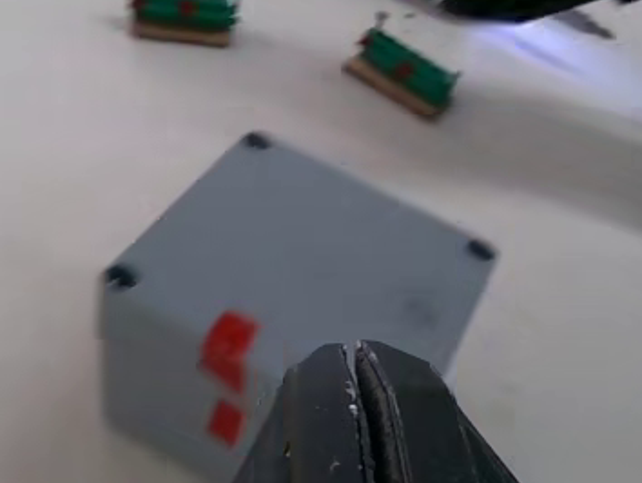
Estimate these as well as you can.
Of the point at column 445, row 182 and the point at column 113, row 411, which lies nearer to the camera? point at column 113, row 411
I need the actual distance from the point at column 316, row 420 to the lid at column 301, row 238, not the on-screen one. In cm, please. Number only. 10.5
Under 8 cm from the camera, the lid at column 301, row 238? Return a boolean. False
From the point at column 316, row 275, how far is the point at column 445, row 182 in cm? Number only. 14.5
